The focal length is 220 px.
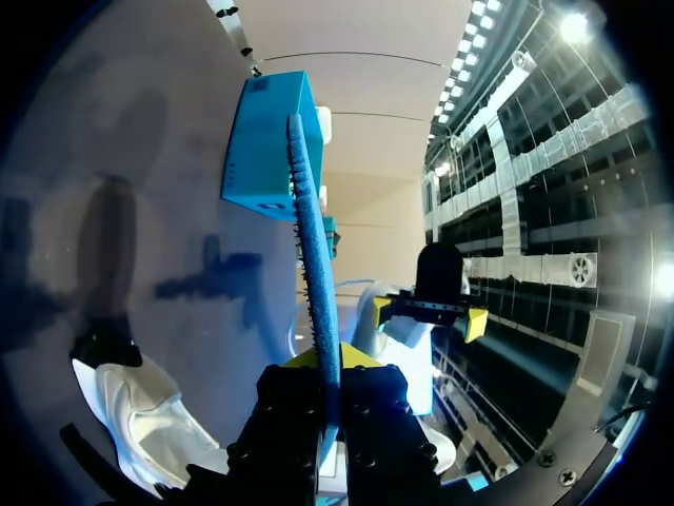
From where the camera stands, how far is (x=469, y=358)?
4.670 m

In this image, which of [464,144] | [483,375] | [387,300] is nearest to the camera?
[387,300]

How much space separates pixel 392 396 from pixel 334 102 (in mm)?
2455

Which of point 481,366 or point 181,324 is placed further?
point 481,366

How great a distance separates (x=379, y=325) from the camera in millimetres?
226

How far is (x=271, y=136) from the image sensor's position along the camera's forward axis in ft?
1.181

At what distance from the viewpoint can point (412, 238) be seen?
2470mm

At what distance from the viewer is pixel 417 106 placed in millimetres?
1798

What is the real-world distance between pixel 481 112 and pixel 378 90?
4.473 m

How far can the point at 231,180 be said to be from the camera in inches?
14.56

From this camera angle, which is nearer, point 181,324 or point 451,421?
point 181,324

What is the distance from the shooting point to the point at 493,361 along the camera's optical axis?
375.9 centimetres

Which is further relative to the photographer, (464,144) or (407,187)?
(464,144)

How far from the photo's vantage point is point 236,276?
18.34 inches

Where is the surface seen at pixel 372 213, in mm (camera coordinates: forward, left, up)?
(2557, -437, 525)

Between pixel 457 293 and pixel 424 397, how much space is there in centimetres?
183.5

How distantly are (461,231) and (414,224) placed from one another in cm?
414.9

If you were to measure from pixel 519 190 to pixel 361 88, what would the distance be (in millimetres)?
3990

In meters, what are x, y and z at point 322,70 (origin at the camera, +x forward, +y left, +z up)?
(1.462, 0.109, 1.679)

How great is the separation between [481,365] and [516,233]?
10.578 ft

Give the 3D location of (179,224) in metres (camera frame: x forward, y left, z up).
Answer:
(0.268, 0.229, 0.050)

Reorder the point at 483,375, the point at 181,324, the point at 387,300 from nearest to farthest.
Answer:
the point at 387,300 → the point at 181,324 → the point at 483,375

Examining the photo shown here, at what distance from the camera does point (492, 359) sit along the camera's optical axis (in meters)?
3.806
